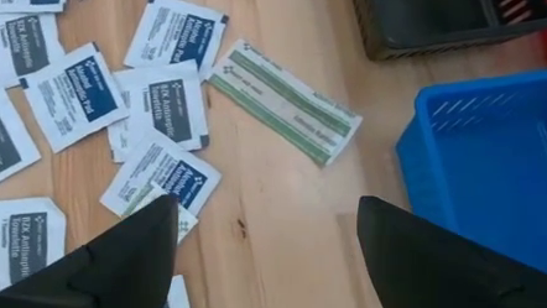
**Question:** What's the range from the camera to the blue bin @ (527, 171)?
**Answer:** 10 inches

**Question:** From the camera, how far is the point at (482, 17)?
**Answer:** 10 inches

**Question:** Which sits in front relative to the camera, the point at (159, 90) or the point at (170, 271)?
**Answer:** the point at (170, 271)

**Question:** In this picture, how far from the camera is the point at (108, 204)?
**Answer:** 8 inches

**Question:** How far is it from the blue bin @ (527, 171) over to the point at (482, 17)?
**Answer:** 4 inches

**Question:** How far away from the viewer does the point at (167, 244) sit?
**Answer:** 4 inches

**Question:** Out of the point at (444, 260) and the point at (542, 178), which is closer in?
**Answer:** the point at (444, 260)

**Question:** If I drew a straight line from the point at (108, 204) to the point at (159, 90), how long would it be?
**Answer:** 3 inches

